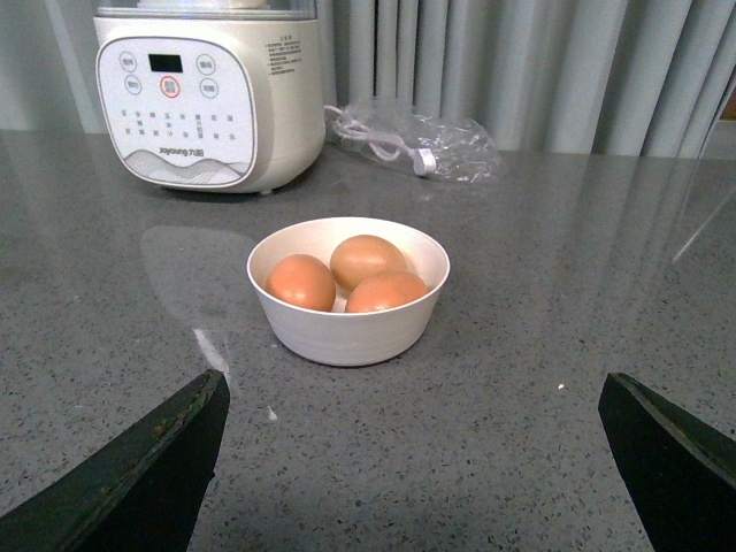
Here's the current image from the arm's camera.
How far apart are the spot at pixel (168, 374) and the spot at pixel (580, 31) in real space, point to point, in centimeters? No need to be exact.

I'd say 65 centimeters.

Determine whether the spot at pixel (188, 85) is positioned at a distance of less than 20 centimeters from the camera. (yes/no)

No.

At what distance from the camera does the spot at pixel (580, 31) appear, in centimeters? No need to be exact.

It's roughly 61 centimeters from the lens.

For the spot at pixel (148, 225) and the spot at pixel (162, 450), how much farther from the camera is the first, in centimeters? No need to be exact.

By about 35 centimeters.

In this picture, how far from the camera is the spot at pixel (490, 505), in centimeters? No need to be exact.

Depth: 19 centimeters.

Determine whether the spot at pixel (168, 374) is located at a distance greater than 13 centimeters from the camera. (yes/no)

Yes.

